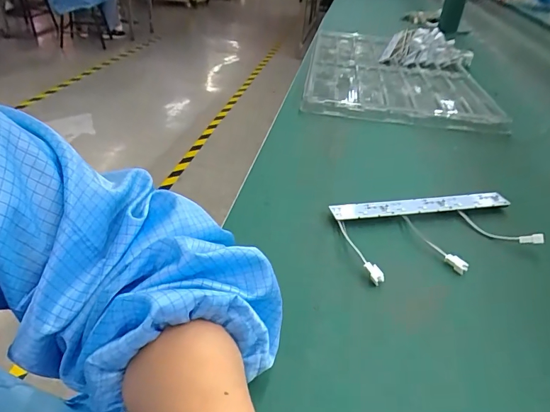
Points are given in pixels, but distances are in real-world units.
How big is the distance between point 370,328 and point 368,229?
0.379ft

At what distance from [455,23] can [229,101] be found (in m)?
1.548

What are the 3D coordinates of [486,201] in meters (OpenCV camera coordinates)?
(0.228, -0.005, 0.431)

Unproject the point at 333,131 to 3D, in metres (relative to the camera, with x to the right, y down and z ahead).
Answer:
(0.091, -0.116, 0.619)

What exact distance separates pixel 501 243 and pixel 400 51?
0.631 m

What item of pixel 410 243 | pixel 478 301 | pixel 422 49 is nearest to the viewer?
pixel 478 301

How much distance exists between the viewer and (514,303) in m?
0.336

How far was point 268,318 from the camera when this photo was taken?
0.813 feet

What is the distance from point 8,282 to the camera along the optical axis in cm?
19.6

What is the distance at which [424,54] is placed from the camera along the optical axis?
894 millimetres

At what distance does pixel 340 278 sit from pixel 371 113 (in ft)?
1.185

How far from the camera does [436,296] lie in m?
0.329

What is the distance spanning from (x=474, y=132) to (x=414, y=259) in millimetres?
344

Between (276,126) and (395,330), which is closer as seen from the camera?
(395,330)

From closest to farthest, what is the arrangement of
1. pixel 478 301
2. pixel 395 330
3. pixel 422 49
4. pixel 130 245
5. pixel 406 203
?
pixel 130 245, pixel 395 330, pixel 478 301, pixel 406 203, pixel 422 49

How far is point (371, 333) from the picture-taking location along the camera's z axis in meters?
0.290

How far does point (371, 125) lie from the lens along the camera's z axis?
61.6 centimetres

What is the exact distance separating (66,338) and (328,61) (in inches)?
29.55

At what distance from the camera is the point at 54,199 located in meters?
0.212

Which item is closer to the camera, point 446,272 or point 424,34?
point 446,272

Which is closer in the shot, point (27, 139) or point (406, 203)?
point (27, 139)

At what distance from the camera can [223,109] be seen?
242.9cm

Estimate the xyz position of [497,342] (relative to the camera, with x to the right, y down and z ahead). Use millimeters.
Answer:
(171, 105, 307)
